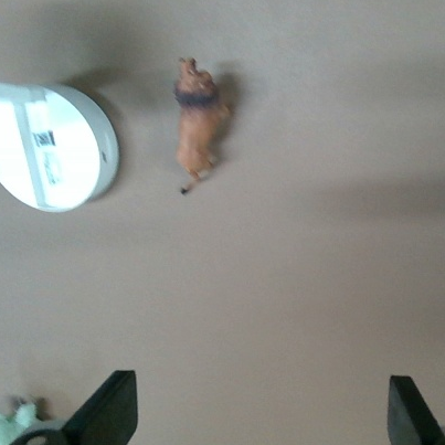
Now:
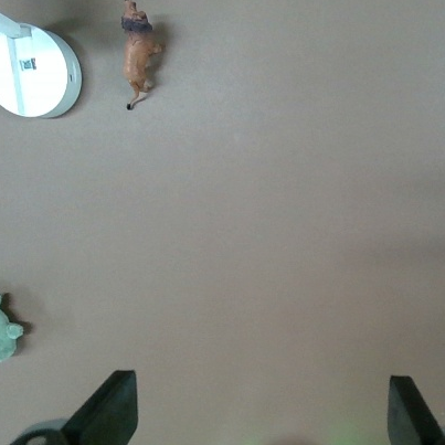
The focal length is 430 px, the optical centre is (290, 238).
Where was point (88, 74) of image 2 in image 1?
[128, 145]
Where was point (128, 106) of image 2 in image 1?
[183, 190]
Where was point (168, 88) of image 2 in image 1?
[238, 166]
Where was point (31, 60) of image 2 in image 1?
[48, 133]
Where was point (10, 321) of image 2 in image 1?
hidden
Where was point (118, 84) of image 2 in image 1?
[169, 158]
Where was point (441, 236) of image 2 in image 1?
out of view
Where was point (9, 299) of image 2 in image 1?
[45, 405]
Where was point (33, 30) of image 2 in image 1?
[48, 95]
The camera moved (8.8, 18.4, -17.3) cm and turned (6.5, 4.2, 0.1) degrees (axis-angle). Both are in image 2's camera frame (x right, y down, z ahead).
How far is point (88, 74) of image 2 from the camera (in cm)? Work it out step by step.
Match in image 1: (128, 145)
Lens distortion: small
With the camera's turn undone = (128, 145) rotated by (-6.5, -4.2, -0.1) degrees = (94, 193)
Parallax in y = 193 − 74 = 119 px
Pixels from centre = 193 − 238 = -45 px
Depth = (focal length × move down − pixels from centre × move ahead) / parallax = (430 × 18.4 − (-45) × (-17.3)) / 119 = (7912 − 778.5) / 119 = 7133.5 / 119 = 59.9 cm
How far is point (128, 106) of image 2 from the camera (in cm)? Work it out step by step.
Match in image 1: (183, 190)
Lens distortion: small
With the camera's turn undone = (183, 190) rotated by (-6.5, -4.2, -0.1) degrees = (150, 239)
Parallax in y = 239 − 106 = 133 px
Pixels from centre = 239 − 238 = 1 px
Depth = (focal length × move down − pixels from centre × move ahead) / parallax = (430 × 18.4 − 1 × (-17.3)) / 133 = (7912 − (-17.3)) / 133 = 7929.3 / 133 = 59.6 cm
